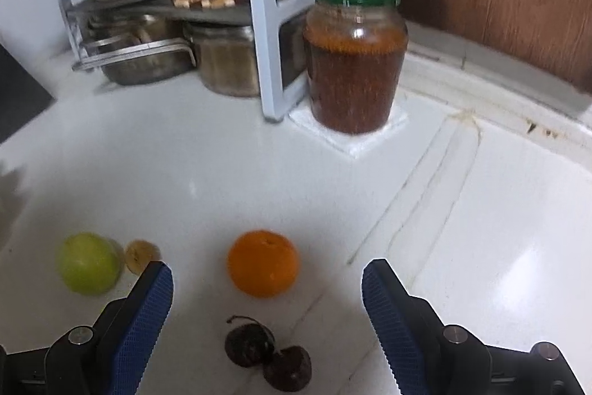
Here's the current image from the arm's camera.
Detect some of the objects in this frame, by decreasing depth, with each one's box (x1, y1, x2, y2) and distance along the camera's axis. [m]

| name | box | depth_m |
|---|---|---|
| green apple | [57, 232, 121, 295] | 0.216 |
| orange fruit | [227, 230, 300, 298] | 0.211 |

